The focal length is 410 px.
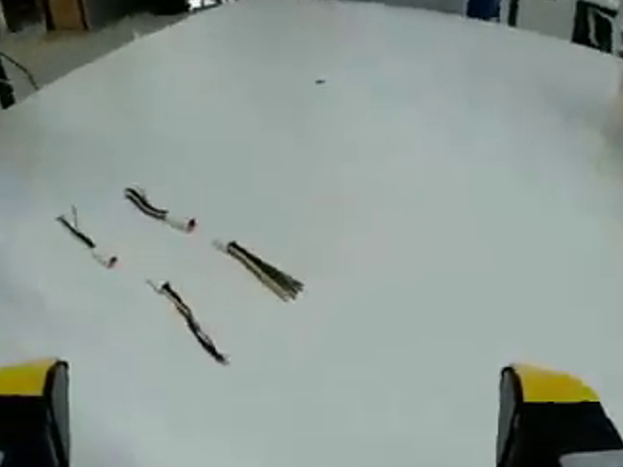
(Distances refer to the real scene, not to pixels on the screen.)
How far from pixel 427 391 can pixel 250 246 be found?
165 mm

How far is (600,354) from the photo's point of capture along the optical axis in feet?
0.721

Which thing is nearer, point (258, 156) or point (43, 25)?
point (258, 156)

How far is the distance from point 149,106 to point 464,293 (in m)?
0.448

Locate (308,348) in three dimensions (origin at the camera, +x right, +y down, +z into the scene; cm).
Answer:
(-0.1, 7.0, 24.1)

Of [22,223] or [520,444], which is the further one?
[22,223]

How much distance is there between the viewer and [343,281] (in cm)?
27.9

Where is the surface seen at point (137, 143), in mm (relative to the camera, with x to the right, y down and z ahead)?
(-197, -101, 422)

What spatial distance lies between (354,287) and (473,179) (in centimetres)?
17.7

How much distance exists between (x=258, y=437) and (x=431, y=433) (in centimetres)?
9.4

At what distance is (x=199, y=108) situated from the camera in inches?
19.00

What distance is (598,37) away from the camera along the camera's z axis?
2089 mm

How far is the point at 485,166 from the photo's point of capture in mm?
382

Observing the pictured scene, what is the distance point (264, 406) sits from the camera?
0.212m

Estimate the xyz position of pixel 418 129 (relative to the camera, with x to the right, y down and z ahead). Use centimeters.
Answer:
(12.2, -11.5, 43.6)

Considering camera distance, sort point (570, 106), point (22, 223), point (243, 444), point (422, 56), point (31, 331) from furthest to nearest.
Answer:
point (422, 56), point (570, 106), point (22, 223), point (31, 331), point (243, 444)

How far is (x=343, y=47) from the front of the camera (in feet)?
2.167

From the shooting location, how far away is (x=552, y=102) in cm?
50.7

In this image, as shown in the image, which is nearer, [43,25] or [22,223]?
[22,223]

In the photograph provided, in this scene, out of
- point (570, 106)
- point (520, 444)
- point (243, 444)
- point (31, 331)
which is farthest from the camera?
point (570, 106)

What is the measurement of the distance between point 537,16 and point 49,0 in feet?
17.030

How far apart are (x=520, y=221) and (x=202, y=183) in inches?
11.32

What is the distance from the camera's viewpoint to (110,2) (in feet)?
12.548
